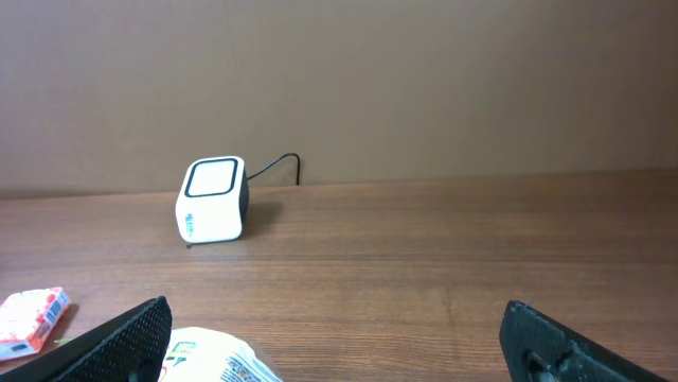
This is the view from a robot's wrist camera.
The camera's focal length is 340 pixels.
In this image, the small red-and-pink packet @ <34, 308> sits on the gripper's left.
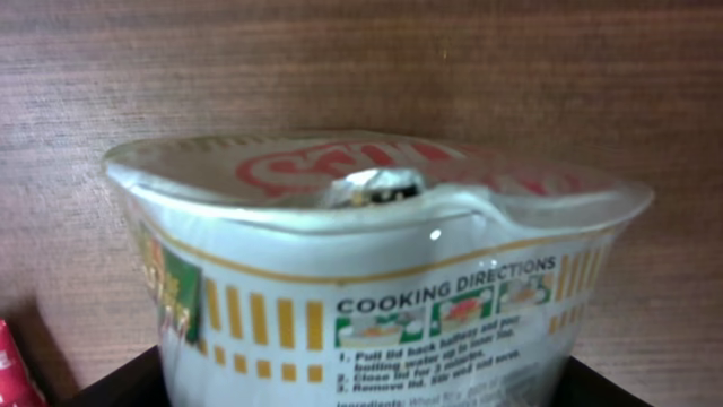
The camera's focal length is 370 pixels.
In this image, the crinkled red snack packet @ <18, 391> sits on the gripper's left.
